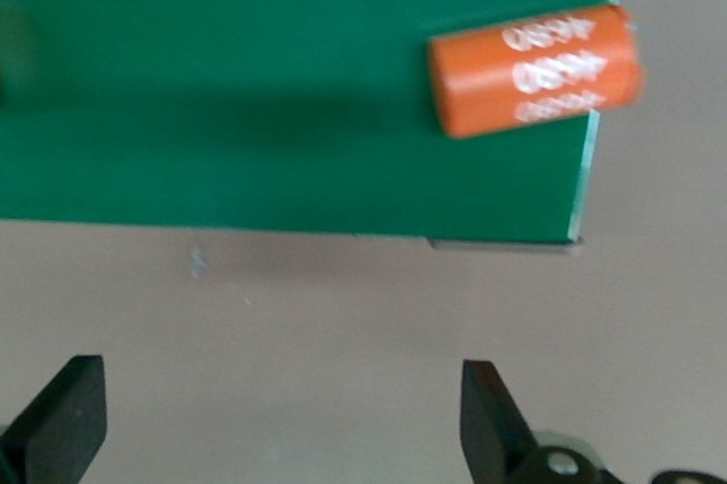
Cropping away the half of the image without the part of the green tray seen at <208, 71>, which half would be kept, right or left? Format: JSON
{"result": "left"}
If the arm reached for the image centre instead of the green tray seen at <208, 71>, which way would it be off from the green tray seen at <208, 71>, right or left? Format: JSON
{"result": "right"}
